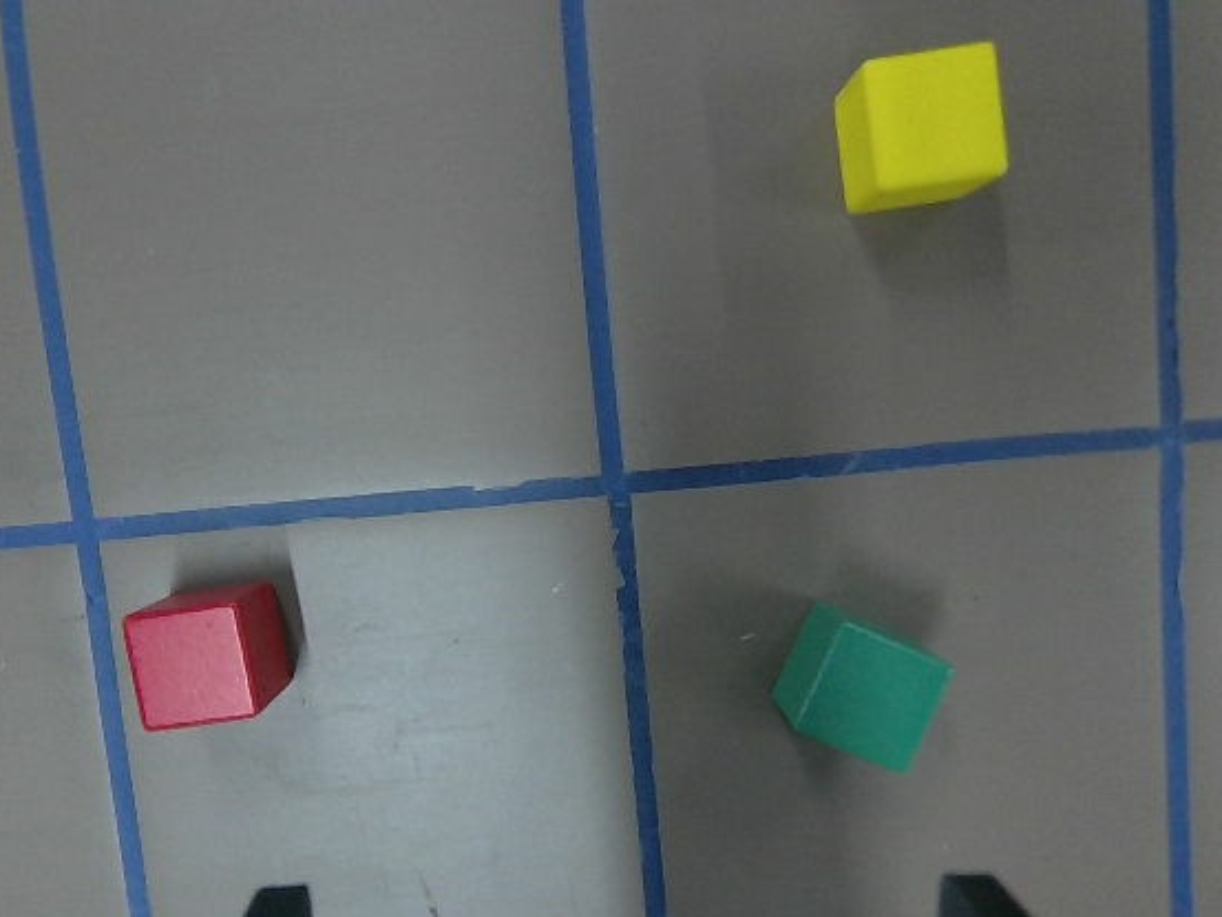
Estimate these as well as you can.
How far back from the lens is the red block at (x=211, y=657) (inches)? about 16.4 in
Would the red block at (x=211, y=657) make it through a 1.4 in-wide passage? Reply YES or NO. NO
